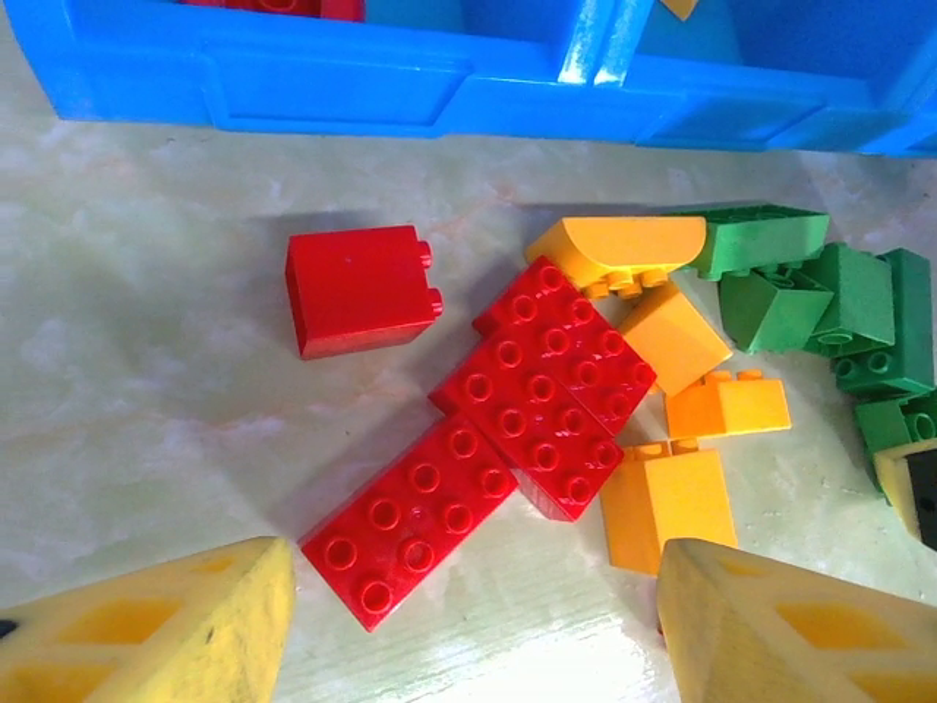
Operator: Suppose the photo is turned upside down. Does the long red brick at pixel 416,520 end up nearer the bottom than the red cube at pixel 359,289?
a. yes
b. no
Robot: b. no
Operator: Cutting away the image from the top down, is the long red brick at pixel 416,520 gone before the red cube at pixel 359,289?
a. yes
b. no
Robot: b. no
